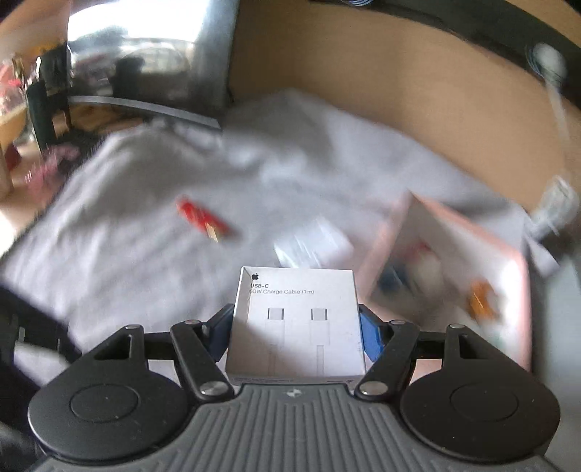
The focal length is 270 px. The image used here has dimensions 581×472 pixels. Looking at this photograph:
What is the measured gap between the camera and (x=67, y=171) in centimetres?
36.6

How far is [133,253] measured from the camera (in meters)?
0.293

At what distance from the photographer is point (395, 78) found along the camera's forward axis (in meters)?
0.319

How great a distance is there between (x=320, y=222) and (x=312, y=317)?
0.242 m

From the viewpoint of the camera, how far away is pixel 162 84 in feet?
1.214

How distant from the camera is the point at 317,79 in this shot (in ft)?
1.244

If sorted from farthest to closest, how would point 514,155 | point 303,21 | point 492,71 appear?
1. point 303,21
2. point 514,155
3. point 492,71

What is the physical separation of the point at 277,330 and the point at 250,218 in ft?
0.858

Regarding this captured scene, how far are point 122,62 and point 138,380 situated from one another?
0.627 meters

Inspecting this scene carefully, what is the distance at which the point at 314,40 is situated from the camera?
337 mm

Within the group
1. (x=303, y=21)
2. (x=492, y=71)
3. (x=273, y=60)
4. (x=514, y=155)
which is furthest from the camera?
(x=273, y=60)

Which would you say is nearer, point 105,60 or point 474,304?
point 474,304

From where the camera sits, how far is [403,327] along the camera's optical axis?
0.089 m

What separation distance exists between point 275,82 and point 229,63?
14.0cm

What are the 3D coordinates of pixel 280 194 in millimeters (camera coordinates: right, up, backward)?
(-20, 76, -394)

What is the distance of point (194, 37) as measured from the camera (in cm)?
29.3

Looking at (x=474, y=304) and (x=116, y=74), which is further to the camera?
(x=116, y=74)

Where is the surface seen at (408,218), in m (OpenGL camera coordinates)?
(0.147, 0.034, -0.322)

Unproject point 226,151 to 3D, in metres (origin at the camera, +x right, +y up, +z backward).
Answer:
(-0.110, 0.154, -0.415)

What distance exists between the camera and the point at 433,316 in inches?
10.76

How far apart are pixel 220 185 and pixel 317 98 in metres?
0.213

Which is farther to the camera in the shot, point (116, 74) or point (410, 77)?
point (116, 74)

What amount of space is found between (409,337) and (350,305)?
0.119ft
